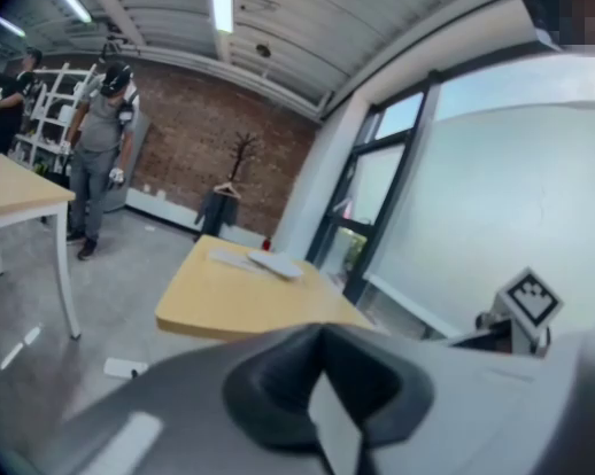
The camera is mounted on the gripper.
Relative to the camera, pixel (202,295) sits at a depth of 0.397 m.
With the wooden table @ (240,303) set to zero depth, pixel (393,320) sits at 0.454 m.
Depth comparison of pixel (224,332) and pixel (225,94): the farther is pixel (225,94).
